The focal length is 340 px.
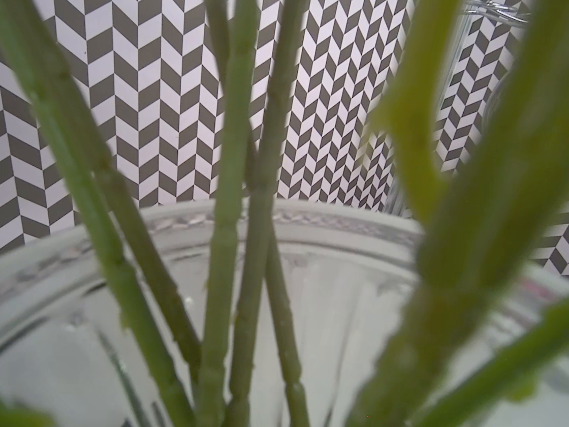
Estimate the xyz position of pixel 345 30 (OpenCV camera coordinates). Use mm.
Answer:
(88, -261, 544)

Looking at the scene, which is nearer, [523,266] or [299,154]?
[523,266]

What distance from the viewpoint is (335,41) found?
0.538 m

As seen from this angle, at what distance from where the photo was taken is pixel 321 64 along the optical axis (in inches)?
21.20

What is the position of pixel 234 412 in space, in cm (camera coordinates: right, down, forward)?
(-1.4, 5.2, 9.3)

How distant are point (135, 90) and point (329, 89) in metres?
0.321

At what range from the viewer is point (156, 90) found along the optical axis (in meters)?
0.386

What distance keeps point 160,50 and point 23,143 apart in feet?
0.578

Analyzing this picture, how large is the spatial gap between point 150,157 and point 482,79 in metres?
0.627

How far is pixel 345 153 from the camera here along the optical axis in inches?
26.58

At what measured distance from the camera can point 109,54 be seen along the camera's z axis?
1.106ft

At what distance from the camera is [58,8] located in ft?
0.954

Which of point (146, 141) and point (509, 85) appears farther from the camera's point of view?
point (146, 141)

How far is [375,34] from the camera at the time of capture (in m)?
0.598

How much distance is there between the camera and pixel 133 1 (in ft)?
1.093

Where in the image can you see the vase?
(312,221)

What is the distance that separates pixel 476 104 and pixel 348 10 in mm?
335
